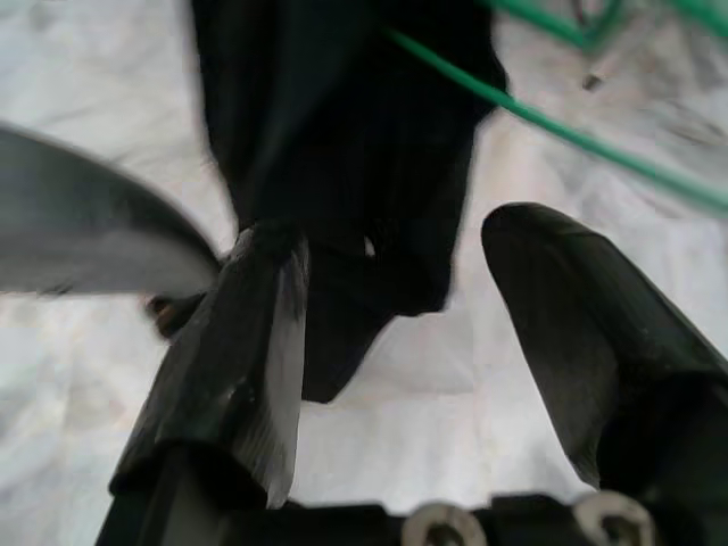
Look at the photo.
- I need to know which is nearer the camera, pixel (x=560, y=288) or pixel (x=684, y=282).
A) pixel (x=684, y=282)
B) pixel (x=560, y=288)
- B
- What's the range from the camera to pixel (x=470, y=446)?
A) 37.3 centimeters
B) 74.7 centimeters
- B
- Pixel (x=487, y=456) closer than pixel (x=678, y=262)?
A) Yes
B) No
- A
- How far is pixel (x=560, y=288) to pixel (x=470, y=446)?
A) 74.8 centimeters
B) 127.0 centimeters
- A
- How far is pixel (x=25, y=480) from me, looking through this camera?
A) 74.1 centimeters
B) 141.0 centimeters
C) 39.0 centimeters
D) 268.3 centimeters
- A
- Say the depth of pixel (x=149, y=519).
A) 2.9 centimeters
B) 11.4 centimeters
C) 5.8 centimeters
D) 22.3 centimeters
- C
- What is the Euclidean distance between pixel (x=149, y=519) and pixel (x=684, y=282)?
A) 305.3 centimeters
B) 175.2 centimeters
C) 100.5 centimeters
D) 532.3 centimeters
- C
